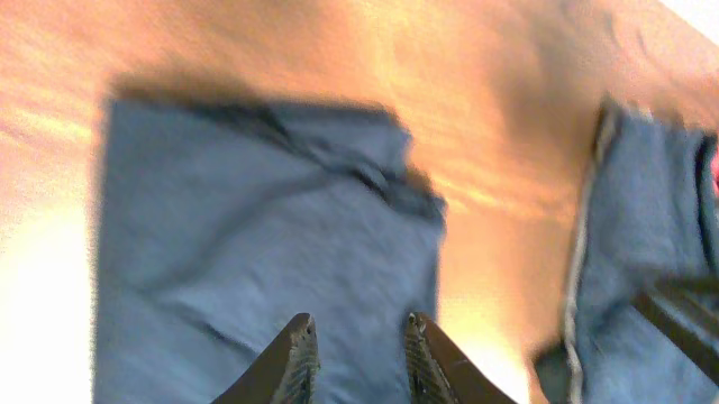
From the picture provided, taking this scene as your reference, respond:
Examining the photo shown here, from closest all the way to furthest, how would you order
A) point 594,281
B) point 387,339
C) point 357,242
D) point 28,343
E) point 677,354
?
point 28,343 → point 357,242 → point 387,339 → point 594,281 → point 677,354

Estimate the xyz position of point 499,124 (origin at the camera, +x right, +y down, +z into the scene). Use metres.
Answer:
(0.150, -0.086, 0.396)

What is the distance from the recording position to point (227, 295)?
0.279 metres

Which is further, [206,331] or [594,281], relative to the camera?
[594,281]

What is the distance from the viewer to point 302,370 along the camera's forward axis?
8.6 centimetres

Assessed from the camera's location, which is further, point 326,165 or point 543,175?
point 543,175

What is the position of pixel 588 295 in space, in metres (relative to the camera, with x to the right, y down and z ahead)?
(0.298, 0.122, 0.475)

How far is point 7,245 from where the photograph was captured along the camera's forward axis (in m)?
0.217

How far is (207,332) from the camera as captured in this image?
0.900 ft

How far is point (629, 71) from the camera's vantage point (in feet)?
1.651

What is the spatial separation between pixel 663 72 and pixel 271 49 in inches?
23.38

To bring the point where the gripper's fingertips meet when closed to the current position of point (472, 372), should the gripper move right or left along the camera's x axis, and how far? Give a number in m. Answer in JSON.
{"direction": "right", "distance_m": 0.021}

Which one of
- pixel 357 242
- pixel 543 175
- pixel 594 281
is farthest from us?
pixel 594 281

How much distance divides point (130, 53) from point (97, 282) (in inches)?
6.02

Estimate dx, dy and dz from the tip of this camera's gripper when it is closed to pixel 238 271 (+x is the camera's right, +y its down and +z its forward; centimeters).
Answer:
(-9.4, 1.9, 18.6)

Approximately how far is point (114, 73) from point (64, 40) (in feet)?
0.097

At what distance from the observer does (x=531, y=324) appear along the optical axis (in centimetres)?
45.1

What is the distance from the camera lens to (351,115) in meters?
0.314

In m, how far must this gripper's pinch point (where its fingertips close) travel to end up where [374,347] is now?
0.272

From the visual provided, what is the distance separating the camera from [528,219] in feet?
1.416

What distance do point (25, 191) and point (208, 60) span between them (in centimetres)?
14.0

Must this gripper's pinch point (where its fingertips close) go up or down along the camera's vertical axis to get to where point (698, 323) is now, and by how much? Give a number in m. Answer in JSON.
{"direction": "down", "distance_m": 0.038}

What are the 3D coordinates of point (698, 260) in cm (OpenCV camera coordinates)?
(51.4, 8.9, 55.1)

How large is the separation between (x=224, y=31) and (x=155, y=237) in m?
0.155

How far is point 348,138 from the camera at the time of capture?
0.315m

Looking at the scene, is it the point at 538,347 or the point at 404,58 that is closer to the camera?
the point at 404,58

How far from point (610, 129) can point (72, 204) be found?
569 millimetres
